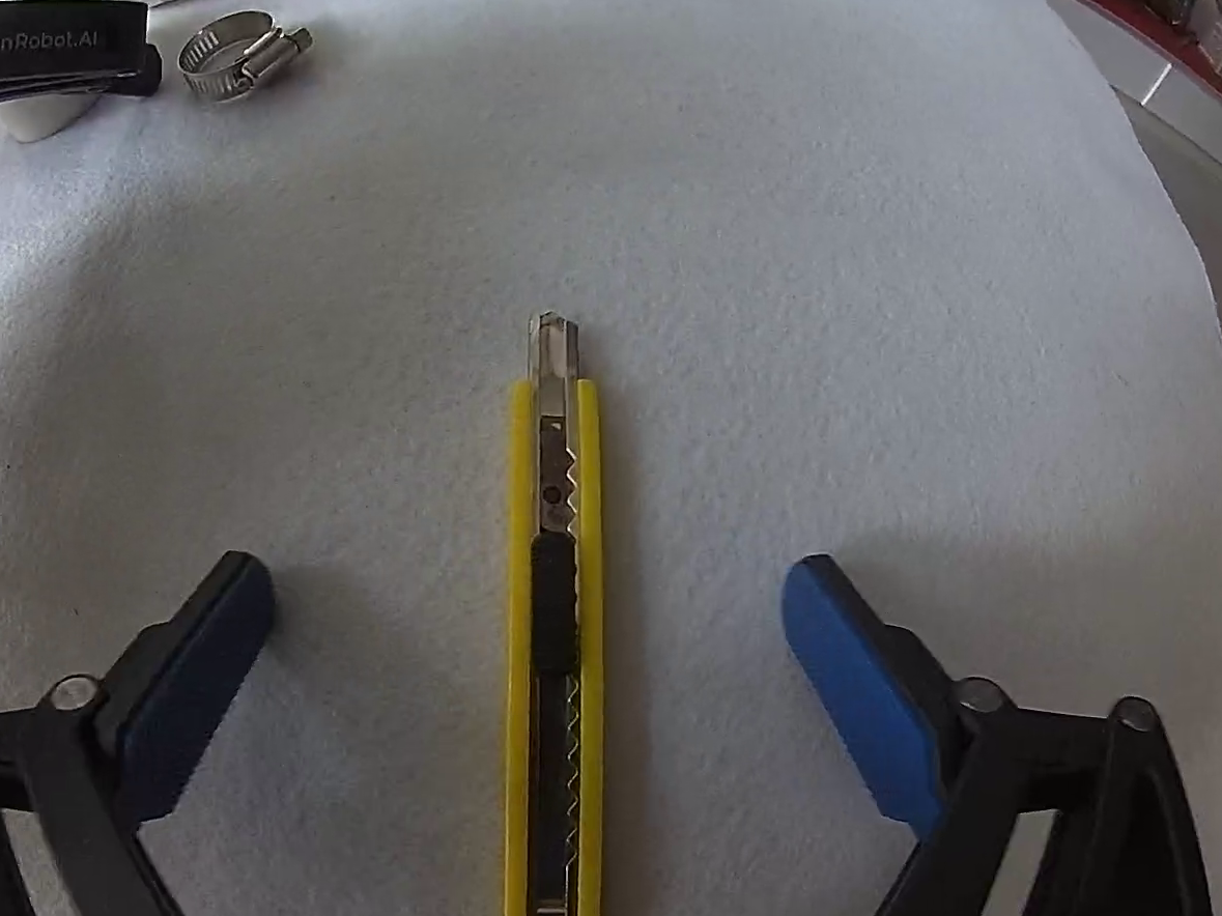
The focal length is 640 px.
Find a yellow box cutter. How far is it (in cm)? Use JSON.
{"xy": [551, 781], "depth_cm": 9.6}
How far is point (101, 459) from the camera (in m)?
0.120
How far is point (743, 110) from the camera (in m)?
0.167
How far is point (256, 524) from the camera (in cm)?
11.6
